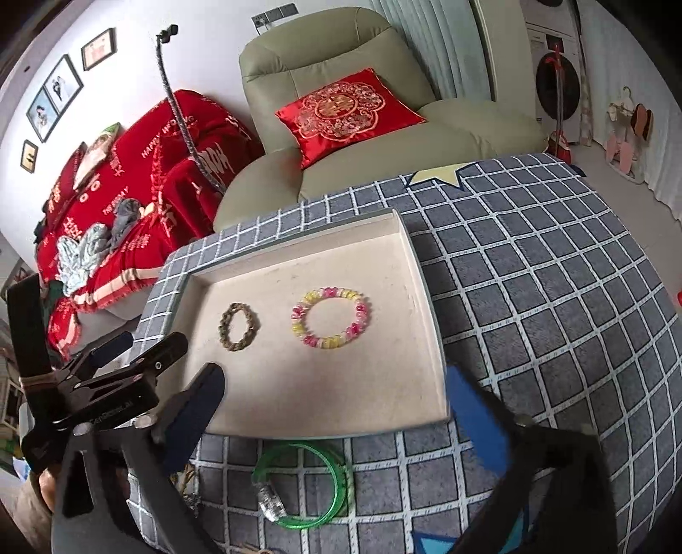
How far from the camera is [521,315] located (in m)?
0.182

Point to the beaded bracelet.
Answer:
[330, 316]

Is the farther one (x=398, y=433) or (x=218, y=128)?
(x=218, y=128)

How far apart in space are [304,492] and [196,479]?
121mm

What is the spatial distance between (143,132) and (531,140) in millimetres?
1766

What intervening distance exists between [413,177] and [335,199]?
4.74 inches

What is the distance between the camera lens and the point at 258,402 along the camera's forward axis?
0.703ft

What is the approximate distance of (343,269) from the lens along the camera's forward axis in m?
0.276

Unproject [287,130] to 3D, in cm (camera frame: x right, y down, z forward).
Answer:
(-18.3, -63.9, 89.2)

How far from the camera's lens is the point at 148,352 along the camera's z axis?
0.142 m

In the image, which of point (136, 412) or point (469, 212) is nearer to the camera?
point (136, 412)

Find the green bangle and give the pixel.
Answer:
(305, 486)

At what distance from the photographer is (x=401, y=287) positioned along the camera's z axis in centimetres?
24.0

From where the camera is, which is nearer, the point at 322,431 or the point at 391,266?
the point at 322,431

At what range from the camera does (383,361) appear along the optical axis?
0.203 meters

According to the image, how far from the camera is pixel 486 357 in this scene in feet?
0.577

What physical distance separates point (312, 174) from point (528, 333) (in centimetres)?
65.6

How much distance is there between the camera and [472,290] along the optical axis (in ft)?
0.701

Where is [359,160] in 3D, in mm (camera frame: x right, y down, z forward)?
(64, -334, 614)

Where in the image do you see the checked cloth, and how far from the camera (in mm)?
(533, 298), 184 mm
